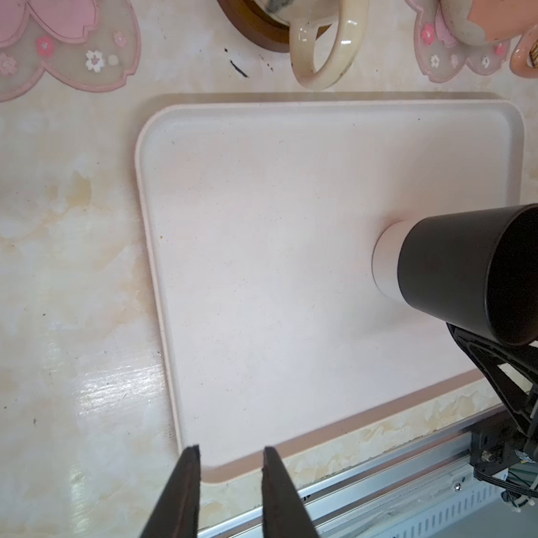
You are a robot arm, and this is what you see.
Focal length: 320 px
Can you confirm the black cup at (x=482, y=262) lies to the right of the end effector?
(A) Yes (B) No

(A)

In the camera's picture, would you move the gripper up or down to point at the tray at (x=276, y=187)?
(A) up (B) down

(A)

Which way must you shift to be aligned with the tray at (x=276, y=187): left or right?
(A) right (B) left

(A)

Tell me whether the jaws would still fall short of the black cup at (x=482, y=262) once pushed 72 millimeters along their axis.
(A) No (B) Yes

(B)

